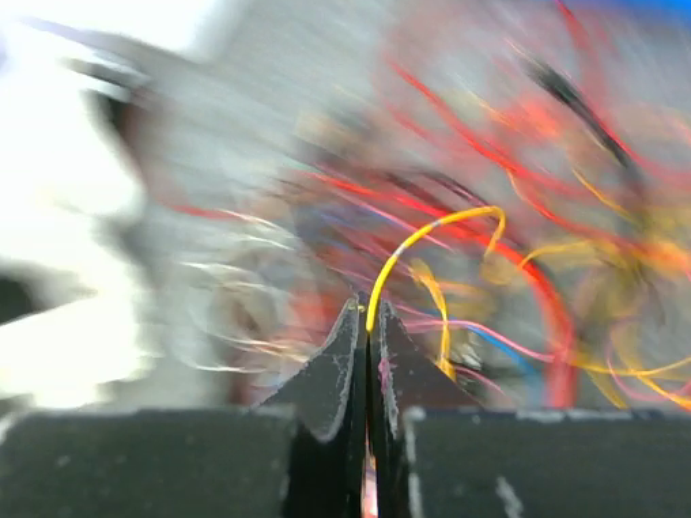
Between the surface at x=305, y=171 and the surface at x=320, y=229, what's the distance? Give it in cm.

approx. 5.3 cm

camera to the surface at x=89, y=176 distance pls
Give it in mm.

approx. 486 mm

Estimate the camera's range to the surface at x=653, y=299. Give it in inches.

approx. 10.5 in

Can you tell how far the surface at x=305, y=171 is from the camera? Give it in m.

approx. 0.402 m

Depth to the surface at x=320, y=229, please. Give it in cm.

approx. 37.7 cm

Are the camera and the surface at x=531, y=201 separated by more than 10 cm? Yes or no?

yes

